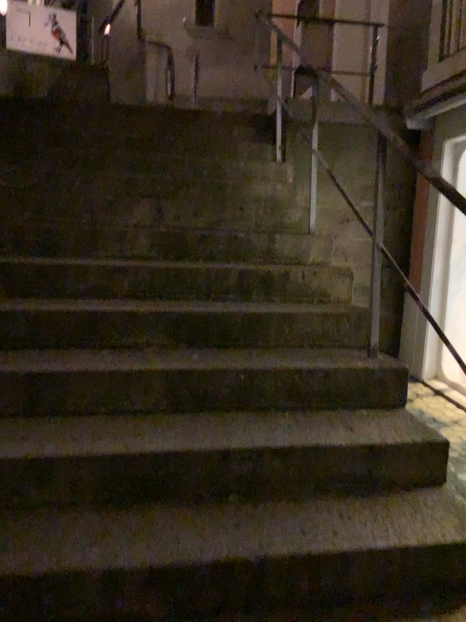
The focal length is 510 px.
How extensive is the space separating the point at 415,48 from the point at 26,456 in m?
4.29

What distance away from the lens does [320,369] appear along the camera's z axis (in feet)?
6.52

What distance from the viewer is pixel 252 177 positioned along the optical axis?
3715mm

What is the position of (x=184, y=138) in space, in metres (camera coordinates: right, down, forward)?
(-0.39, -1.36, 4.23)

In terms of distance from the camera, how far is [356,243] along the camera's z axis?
4156 mm

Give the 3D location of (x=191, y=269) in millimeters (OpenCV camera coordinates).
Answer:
(-207, -177, 2639)

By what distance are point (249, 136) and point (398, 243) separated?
1.54 meters

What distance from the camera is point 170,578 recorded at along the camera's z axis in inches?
52.0

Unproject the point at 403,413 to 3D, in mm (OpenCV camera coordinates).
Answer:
(668, 425, 2012)

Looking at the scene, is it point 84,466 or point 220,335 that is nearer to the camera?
point 84,466

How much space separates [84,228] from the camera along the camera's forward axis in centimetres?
286

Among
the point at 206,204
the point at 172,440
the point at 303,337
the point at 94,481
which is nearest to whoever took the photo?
the point at 94,481

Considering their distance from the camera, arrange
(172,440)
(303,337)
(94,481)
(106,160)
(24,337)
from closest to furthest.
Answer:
(94,481) → (172,440) → (24,337) → (303,337) → (106,160)

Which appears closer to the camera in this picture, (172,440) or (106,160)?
(172,440)

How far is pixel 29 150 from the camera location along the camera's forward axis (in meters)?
3.69

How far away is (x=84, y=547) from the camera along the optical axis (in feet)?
4.55

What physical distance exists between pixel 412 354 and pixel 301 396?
2293mm

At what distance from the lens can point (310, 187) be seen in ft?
9.89

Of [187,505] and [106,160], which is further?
[106,160]

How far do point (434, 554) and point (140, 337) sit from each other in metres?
1.33

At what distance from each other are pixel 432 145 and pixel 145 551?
3.49m

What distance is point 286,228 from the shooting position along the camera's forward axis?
3123 mm

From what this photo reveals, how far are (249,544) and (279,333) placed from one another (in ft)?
3.45
